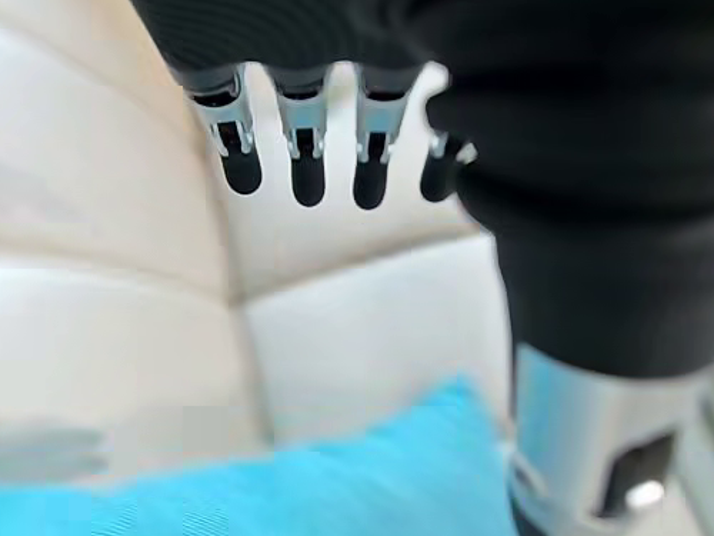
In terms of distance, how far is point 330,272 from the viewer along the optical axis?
0.45 meters

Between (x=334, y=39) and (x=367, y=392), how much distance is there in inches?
14.19

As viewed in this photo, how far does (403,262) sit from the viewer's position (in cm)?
44.0

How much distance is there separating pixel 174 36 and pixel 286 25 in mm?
23

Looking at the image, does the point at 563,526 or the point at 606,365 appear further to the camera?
the point at 563,526

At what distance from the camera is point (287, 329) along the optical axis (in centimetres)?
44.2

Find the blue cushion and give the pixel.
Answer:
(236, 519)

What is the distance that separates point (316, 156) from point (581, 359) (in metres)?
0.14

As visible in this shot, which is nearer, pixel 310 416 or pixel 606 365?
pixel 606 365

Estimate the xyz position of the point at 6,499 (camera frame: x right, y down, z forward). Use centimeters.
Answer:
(-14.1, 9.3, 18.5)

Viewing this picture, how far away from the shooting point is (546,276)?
0.186 ft

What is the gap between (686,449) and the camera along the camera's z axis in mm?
362

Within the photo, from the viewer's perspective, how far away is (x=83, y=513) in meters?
0.18

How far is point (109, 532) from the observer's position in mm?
179

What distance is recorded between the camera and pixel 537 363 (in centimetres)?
6.6

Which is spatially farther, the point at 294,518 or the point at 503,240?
the point at 294,518

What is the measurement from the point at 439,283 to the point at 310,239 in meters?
0.14

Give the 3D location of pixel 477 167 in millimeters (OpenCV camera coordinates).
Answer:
(17, -14, 63)
